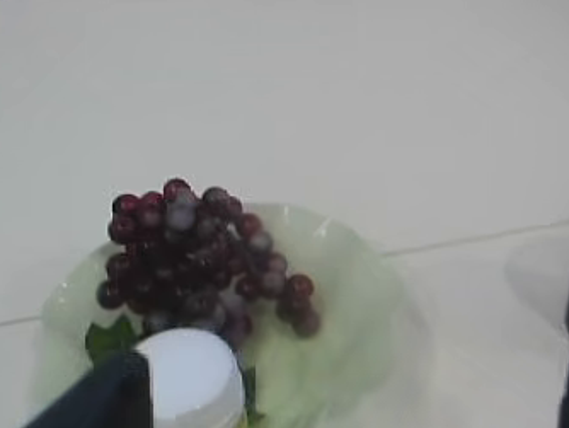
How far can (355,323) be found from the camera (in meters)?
0.54

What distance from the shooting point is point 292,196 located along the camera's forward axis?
690 mm

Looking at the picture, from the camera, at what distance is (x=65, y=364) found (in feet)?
1.65

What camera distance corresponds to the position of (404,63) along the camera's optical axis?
856 mm

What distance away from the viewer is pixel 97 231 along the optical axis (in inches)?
26.45

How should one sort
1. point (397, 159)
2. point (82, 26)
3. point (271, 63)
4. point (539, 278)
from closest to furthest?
point (539, 278) < point (397, 159) < point (271, 63) < point (82, 26)

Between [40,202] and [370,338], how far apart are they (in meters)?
0.33

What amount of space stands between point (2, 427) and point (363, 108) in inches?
16.84

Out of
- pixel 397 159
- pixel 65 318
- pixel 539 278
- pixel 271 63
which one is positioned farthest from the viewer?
pixel 271 63

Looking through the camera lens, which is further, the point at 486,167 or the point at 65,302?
the point at 486,167

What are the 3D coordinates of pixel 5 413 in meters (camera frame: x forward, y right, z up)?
(0.536, -0.170, -0.122)

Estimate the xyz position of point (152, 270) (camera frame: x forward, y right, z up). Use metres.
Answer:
(0.525, -0.081, -0.034)

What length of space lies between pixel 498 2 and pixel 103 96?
0.46 metres

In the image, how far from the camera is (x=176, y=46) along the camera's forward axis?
0.92 meters

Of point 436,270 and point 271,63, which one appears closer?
point 436,270

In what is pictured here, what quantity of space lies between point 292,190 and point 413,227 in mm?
111

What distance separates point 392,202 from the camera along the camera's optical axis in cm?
67.4

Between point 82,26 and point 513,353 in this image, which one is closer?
point 513,353

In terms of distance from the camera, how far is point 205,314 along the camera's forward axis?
0.51 m

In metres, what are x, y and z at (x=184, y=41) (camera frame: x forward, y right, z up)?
(0.931, -0.110, 0.191)

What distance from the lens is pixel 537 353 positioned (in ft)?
1.76

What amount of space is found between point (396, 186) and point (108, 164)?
25.4cm

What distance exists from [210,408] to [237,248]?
0.944ft
